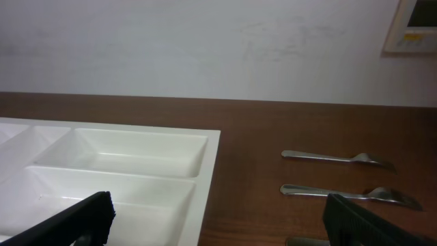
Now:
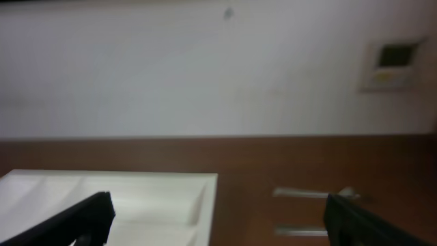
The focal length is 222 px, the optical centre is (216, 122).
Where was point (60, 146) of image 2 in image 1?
[56, 101]
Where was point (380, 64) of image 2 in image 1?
[409, 24]
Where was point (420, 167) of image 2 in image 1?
out of view
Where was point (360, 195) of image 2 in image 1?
[376, 162]
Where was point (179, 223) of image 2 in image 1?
[177, 178]
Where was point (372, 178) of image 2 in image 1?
[390, 147]
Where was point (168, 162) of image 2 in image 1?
[169, 121]
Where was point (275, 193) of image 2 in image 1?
[283, 154]
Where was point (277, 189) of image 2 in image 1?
[285, 151]
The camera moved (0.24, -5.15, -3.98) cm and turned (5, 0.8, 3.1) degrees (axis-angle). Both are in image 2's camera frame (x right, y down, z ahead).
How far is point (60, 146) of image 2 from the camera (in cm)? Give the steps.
In image 1: (56, 101)
Lens distortion: small
Without the rotation = (56, 101) rotated by (-5, -0.8, -3.1) degrees = (51, 129)
Disparity in y = 129 - 146 = -17 px
Pixels from centre = 129 - 122 = 7 px
Depth = (focal length * move down - pixels from centre * move ahead) / disparity = (222 * (-5.15) - 7 * (-3.98)) / (-17) = (-1143.3 - (-27.86)) / (-17) = -1115.44 / (-17) = 65.6 cm
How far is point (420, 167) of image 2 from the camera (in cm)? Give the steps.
In image 1: out of view, so can't triangulate
Depth by eye ≈ 48.3 cm
